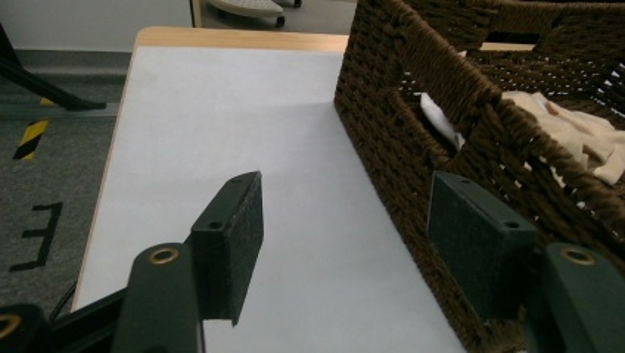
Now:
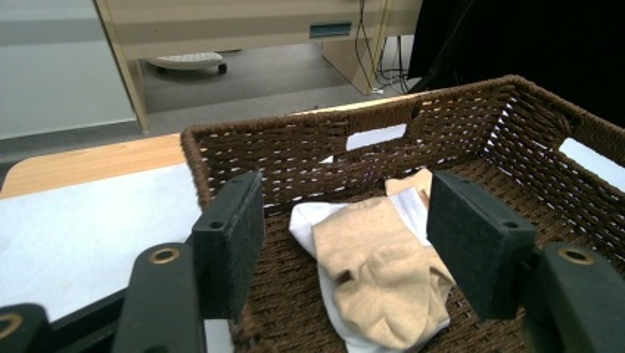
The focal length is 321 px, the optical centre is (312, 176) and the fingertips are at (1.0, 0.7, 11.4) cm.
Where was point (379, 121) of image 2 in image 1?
[523, 21]
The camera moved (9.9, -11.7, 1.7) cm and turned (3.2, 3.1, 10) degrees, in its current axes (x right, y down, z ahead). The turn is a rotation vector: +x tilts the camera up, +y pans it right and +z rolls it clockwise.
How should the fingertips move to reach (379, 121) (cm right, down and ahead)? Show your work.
In image 1: (523, 21)
Lens distortion: small
With the camera's turn undone = (523, 21) rotated by (-3.2, -3.1, -10) degrees = (467, 16)
Parallax in y = 16 - 121 = -105 px
Pixels from centre = 16 - 176 = -160 px
Depth = (focal length * move down - pixels from centre * move ahead) / parallax = (321 * (-11.7) - (-160) * 1.7) / (-105) = (-3755.7 - (-272)) / (-105) = -3483.7 / (-105) = 33.2 cm
Right of the camera = (x - centre x) * depth / focal length = (379 - 312) * 33.2 / 321 = 6.9 cm
Down from the camera = (y - centre y) * depth / focal length = (121 - 176) * 33.2 / 321 = -5.7 cm
From the fingertips = (right, down, depth) - fingertips = (6.9, -5.7, 33.2) - (1.0, 0.7, 11.4) = (5.9, -6.4, 21.8) cm
Between the fingers? no
